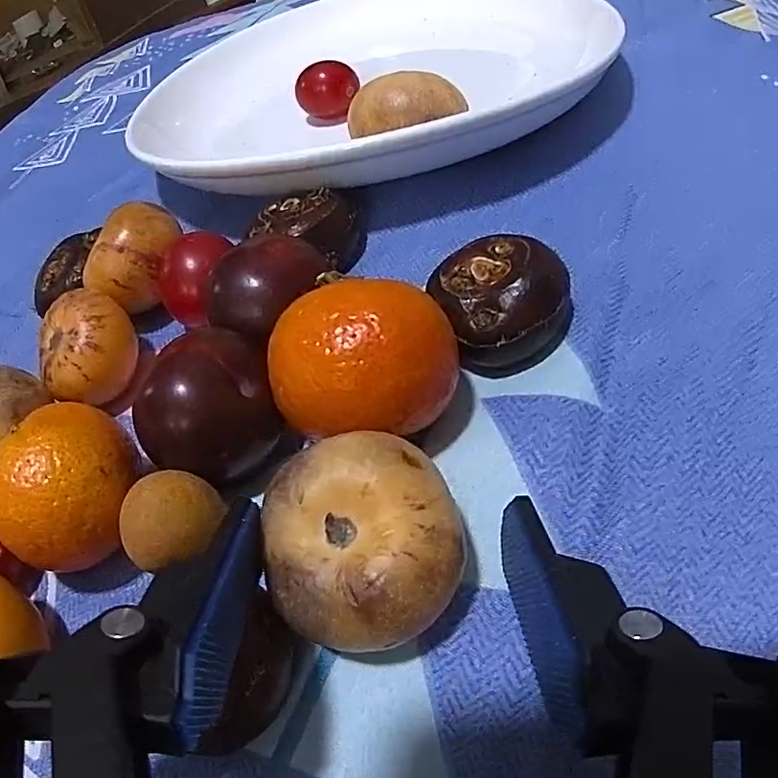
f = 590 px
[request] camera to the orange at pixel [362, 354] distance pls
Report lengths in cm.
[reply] ~12.5 cm
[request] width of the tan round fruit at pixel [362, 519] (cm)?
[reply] ~3.9 cm
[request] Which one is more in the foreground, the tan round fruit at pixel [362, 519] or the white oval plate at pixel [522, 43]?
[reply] the tan round fruit
